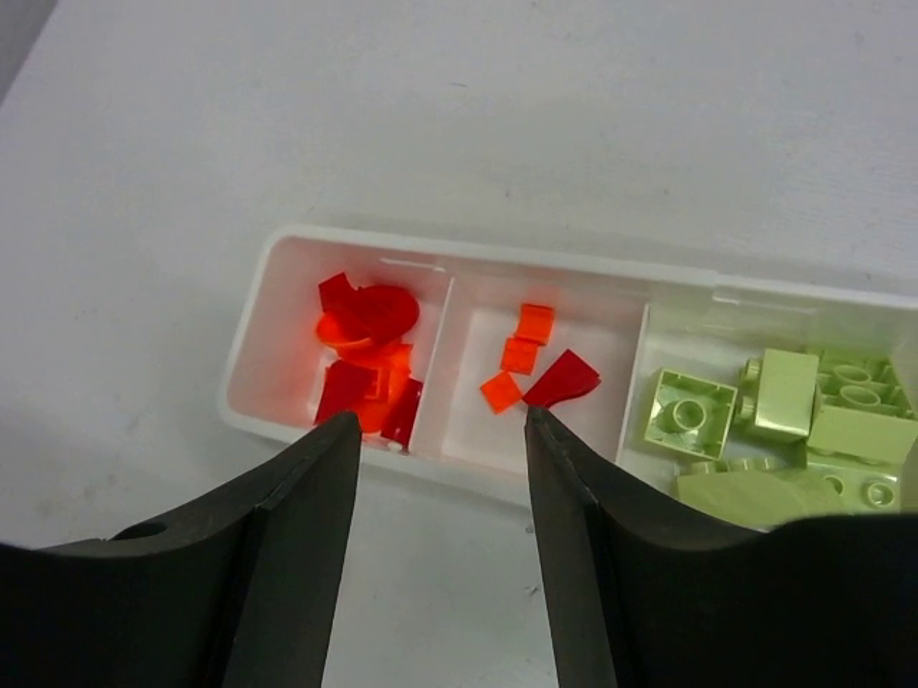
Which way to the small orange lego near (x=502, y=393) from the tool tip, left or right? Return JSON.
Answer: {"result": "right"}
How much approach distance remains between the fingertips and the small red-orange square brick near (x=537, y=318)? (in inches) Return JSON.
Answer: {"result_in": 4.2}
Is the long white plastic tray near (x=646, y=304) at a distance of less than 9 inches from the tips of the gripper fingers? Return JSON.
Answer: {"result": true}
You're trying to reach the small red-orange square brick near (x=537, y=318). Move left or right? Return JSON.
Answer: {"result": "right"}
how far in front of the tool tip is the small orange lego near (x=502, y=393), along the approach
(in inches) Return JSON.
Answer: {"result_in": 3.1}
